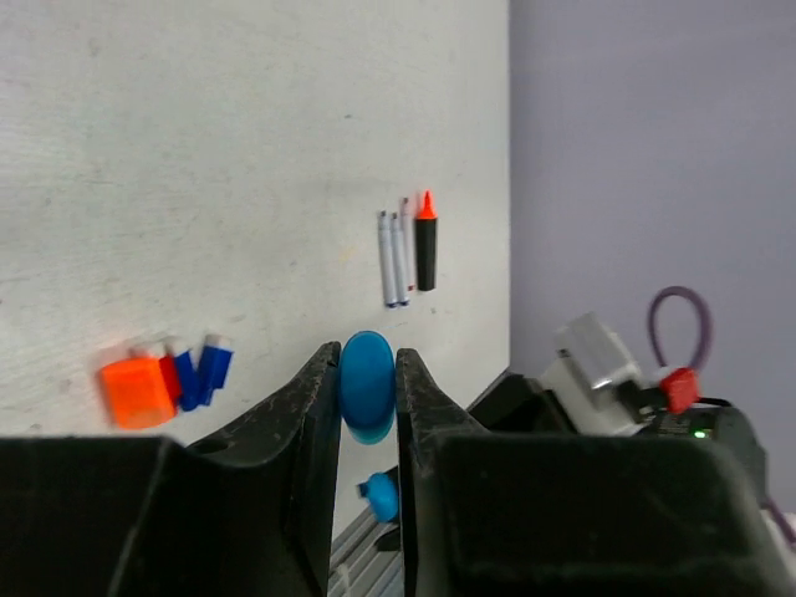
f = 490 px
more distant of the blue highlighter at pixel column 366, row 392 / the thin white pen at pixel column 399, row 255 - the thin white pen
